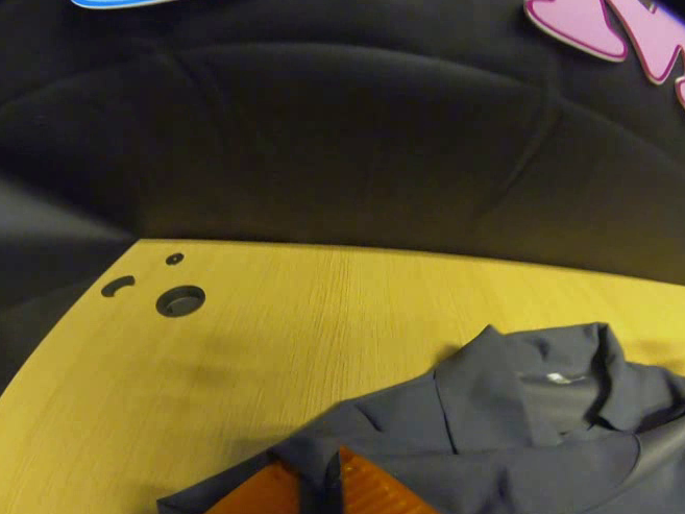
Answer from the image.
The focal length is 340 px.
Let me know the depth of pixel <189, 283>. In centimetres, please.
Roughly 34.4 cm.
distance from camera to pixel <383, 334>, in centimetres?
Roughly 28.7 cm.
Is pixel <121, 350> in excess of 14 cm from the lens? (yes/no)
Yes.
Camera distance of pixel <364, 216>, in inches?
Roughly 14.6 in.
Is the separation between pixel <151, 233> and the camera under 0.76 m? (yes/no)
Yes.
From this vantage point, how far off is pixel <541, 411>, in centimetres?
Roughly 20.0 cm.
